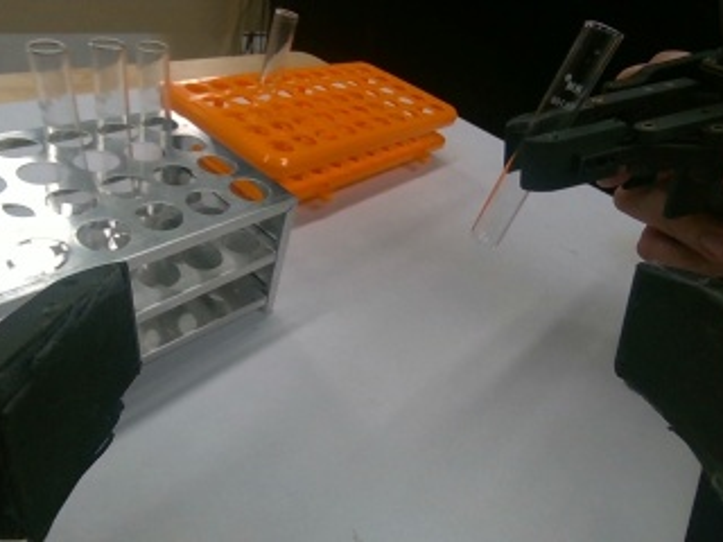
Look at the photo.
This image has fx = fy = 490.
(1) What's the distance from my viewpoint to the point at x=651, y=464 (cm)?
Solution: The camera is 26.4 cm from the point at x=651, y=464.
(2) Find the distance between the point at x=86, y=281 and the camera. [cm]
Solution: 7.4 cm, roughly.
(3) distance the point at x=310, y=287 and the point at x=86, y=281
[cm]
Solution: Estimated: 22.1 cm.
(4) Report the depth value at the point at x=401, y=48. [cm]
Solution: Roughly 130.6 cm.
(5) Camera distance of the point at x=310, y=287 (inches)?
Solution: About 11.6 in.
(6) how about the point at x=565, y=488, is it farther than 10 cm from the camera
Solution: yes
